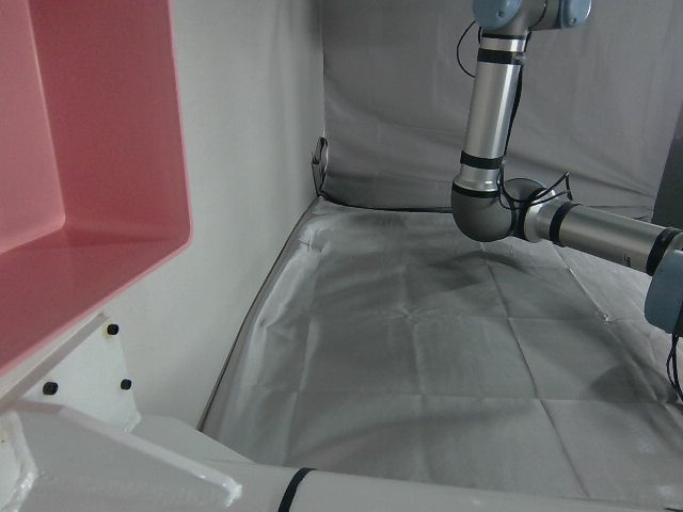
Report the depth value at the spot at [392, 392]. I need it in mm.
744 millimetres

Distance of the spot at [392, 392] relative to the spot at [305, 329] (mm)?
199 millimetres

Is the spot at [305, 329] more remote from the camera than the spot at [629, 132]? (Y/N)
N

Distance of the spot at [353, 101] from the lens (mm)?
1371 millimetres

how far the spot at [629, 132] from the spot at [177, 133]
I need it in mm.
1306 millimetres

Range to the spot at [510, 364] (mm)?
806 millimetres

